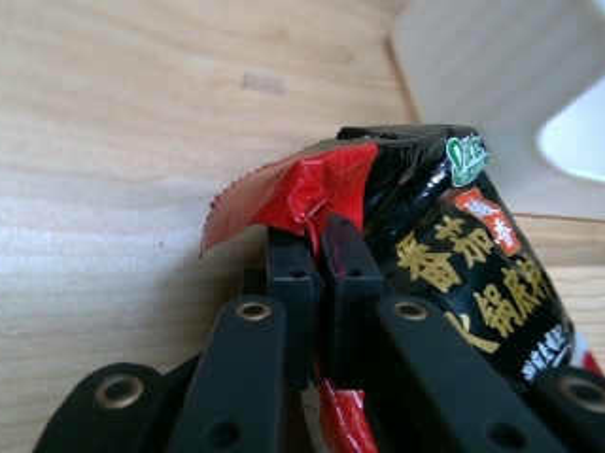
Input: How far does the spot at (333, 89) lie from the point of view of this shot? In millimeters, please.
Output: Around 208 millimeters
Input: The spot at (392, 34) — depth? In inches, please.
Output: Around 9.7 inches
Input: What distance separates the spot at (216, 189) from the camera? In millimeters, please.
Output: Around 146 millimeters
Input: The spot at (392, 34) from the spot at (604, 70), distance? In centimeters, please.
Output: Around 12.5 centimeters
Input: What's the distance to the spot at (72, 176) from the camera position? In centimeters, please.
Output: Around 12.0 centimeters
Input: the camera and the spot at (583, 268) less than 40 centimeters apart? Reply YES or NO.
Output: YES
